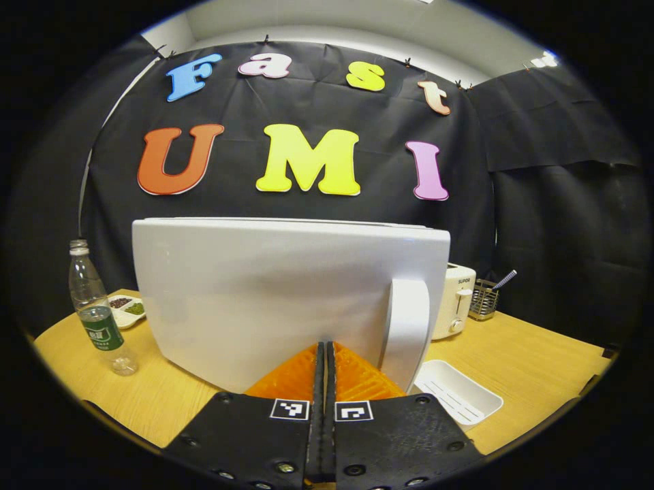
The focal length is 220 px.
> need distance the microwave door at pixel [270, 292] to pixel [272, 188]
58.9 cm
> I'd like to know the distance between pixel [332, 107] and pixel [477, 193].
74.4 cm
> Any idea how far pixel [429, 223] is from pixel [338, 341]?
73.1 cm
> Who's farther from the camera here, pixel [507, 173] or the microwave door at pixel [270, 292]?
pixel [507, 173]
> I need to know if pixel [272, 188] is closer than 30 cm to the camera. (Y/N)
N
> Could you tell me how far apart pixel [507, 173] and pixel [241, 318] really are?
113.6 cm
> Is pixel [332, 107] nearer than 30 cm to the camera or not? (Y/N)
N
